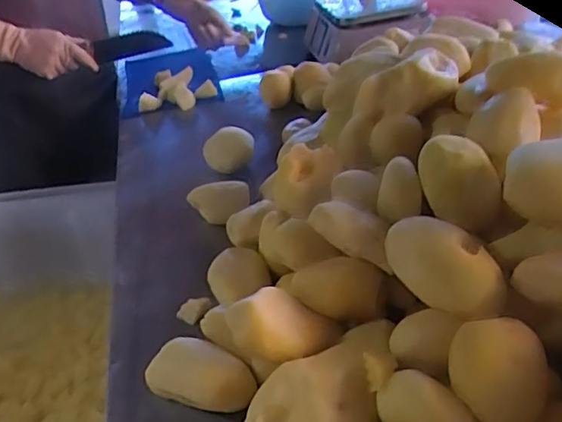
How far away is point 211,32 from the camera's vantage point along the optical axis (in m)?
1.122

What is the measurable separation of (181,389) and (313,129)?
0.399 metres

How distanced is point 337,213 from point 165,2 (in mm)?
869

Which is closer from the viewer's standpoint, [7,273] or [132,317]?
[132,317]

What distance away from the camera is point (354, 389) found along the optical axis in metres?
0.385

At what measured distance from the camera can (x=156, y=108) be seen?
1.011 meters

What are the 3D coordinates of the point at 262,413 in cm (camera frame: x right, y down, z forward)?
(-1.3, 14.1, 39.2)

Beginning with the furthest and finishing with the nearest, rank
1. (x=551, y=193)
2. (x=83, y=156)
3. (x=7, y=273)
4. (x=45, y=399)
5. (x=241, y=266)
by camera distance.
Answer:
(x=7, y=273)
(x=83, y=156)
(x=45, y=399)
(x=241, y=266)
(x=551, y=193)

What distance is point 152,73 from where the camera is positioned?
1.196 metres

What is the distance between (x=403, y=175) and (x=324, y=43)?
26.74 inches

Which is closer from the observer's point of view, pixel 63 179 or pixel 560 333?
pixel 560 333

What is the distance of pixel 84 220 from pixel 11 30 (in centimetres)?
38.2

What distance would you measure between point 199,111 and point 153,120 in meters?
0.087

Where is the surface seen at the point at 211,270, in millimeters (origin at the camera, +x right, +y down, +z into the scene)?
(-69, 59, 559)

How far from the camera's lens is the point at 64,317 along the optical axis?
3.869 ft

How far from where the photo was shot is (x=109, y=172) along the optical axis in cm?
108.2

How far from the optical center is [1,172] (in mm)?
1144

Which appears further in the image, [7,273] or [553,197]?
[7,273]

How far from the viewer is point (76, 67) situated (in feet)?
3.386

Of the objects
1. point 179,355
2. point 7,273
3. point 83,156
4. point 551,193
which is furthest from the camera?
point 7,273

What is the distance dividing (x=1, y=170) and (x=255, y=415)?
952 mm

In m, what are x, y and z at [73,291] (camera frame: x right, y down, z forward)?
(-0.443, 0.172, 1.205)

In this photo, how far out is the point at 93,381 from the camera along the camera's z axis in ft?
3.445
